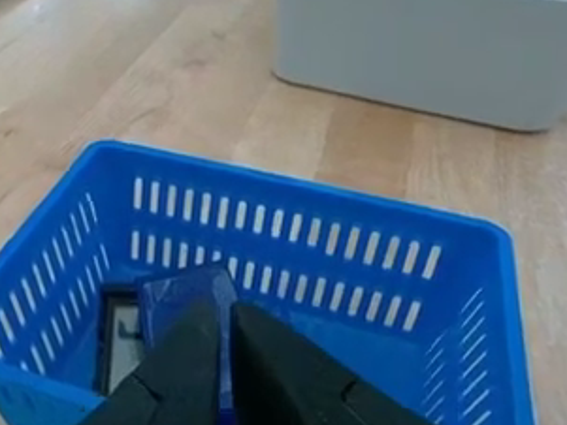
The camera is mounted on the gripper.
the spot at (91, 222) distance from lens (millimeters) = 235
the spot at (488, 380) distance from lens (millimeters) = 187
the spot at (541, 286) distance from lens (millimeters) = 300
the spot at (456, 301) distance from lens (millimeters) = 235
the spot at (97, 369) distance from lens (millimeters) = 216
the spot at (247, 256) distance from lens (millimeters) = 251
